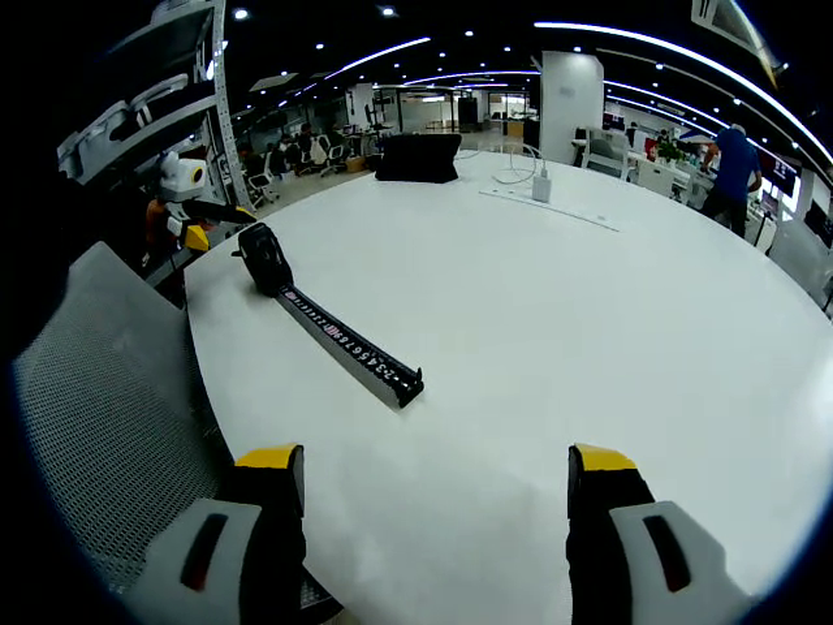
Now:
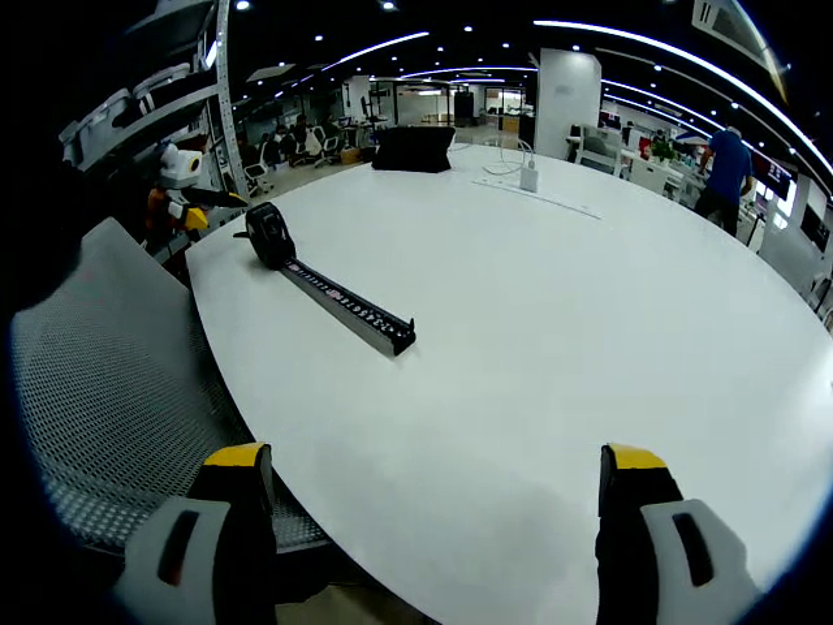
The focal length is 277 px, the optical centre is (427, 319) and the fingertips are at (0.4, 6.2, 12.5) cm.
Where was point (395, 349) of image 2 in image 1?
[401, 401]
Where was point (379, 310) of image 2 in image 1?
[382, 353]
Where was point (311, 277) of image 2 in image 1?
[308, 309]
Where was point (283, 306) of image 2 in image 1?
[278, 338]
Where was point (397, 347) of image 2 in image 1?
[403, 399]
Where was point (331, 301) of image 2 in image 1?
[329, 339]
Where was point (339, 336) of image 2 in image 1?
[338, 377]
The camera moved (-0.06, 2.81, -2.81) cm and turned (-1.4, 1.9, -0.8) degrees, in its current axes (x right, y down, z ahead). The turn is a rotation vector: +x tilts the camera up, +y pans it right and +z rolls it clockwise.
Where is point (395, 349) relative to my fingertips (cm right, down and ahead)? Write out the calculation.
In image 1: (401, 401)
Lens distortion: small
Without the rotation = (401, 401) rotated by (1.4, -1.9, 0.8) degrees = (391, 394)
Shift in y = 394 - 349 = 45 px
Pixels from centre = 394 - 319 = 75 px
Depth = (focal length * move down - pixels from centre * move ahead) / shift = (277 * 2.81 - 75 * (-2.81)) / 45 = (778.37 - (-210.75)) / 45 = 989.12 / 45 = 22.0 cm
Right of the camera = (x - centre x) * depth / focal length = (395 - 427) * 22.0 / 277 = -2.5 cm
Down from the camera = (y - centre y) * depth / focal length = (349 - 319) * 22.0 / 277 = 2.4 cm
From the fingertips = (right, down, depth) - fingertips = (-2.5, 2.4, 22.0) - (0.4, 6.2, 12.5) = (-2.9, -3.8, 9.5) cm
Between the fingers? no
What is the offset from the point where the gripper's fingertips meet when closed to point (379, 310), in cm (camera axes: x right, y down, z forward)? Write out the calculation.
In image 1: (382, 353)
Lens distortion: small
Without the rotation = (382, 353) rotated by (1.4, -1.9, 0.8) degrees = (372, 346)
Shift in y = 346 - 310 = 36 px
Pixels from centre = 346 - 319 = 27 px
Depth = (focal length * move down - pixels from centre * move ahead) / shift = (277 * 2.81 - 27 * (-2.81)) / 36 = (778.37 - (-75.87)) / 36 = 854.24 / 36 = 23.7 cm
Right of the camera = (x - centre x) * depth / focal length = (379 - 427) * 23.7 / 277 = -4.1 cm
Down from the camera = (y - centre y) * depth / focal length = (310 - 319) * 23.7 / 277 = -0.8 cm
From the fingertips = (right, down, depth) - fingertips = (-4.1, -0.8, 23.7) - (0.4, 6.2, 12.5) = (-4.5, -7.0, 11.2) cm
Between the fingers? no
